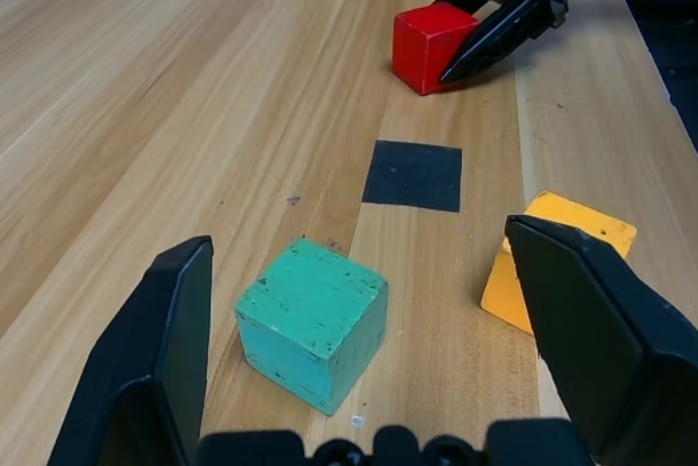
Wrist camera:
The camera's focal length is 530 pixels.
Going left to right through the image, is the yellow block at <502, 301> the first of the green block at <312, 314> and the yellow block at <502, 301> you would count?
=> no
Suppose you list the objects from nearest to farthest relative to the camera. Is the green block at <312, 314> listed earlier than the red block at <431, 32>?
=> yes
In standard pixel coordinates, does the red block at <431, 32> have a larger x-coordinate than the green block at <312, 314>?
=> yes
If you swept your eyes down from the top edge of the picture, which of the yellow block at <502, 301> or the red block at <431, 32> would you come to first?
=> the red block
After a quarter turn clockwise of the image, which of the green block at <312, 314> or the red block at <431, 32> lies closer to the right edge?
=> the red block
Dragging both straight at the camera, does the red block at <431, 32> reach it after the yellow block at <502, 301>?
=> yes
